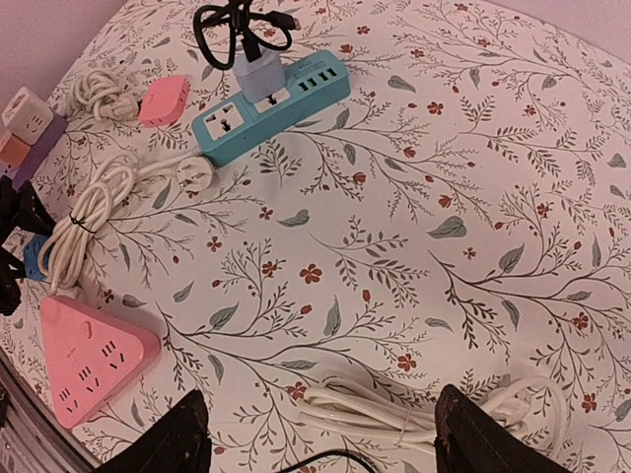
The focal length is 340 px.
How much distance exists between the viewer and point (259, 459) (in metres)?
0.233

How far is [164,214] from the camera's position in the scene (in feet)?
1.026

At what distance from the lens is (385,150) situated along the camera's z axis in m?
0.296

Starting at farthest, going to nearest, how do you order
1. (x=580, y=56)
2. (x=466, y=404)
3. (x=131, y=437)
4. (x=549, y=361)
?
(x=580, y=56) > (x=131, y=437) > (x=549, y=361) > (x=466, y=404)

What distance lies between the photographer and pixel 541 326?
0.230 m

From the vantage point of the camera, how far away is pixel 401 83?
317 millimetres

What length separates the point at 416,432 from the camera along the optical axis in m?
0.197

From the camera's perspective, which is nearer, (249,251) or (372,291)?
(372,291)

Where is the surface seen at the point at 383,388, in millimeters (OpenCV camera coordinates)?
(51, 119, 239)

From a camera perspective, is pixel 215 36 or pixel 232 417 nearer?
pixel 232 417

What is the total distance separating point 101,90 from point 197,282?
0.933 feet

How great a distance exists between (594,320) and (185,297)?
369 millimetres

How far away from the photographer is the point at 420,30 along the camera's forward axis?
1.110ft

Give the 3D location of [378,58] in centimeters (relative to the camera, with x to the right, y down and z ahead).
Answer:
(6.7, -19.3, 33.2)

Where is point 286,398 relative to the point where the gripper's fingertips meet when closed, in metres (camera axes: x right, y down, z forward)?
(-0.026, 0.078, 0.153)

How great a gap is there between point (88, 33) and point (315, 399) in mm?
746

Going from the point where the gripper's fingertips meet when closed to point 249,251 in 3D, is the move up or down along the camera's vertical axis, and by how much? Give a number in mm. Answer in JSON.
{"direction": "up", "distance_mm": 38}

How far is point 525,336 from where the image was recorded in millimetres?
230

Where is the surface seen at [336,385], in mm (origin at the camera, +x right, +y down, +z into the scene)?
(15, 118, 244)

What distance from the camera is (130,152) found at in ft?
1.135

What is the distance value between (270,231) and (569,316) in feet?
0.901

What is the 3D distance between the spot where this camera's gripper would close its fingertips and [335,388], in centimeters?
16.5

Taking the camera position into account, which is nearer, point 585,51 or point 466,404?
point 466,404

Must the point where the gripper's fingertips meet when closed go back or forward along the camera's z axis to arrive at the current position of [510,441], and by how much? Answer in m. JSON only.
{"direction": "back", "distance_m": 0.036}

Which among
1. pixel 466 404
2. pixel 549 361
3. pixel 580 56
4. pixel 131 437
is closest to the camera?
pixel 466 404

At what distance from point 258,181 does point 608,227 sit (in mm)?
346

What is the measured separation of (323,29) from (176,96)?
19.3cm
